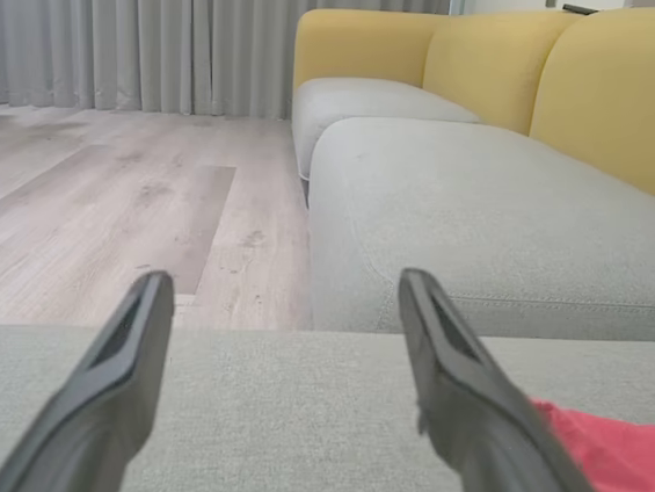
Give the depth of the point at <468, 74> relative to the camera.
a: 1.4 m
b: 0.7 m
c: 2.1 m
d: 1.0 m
c

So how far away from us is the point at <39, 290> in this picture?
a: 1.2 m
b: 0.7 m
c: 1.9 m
a

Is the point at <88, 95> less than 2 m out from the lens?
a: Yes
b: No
b

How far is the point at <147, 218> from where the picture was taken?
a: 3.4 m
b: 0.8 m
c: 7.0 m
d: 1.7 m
d

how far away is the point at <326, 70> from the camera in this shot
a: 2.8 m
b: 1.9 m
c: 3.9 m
a

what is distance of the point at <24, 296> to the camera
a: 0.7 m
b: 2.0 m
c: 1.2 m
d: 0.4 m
c

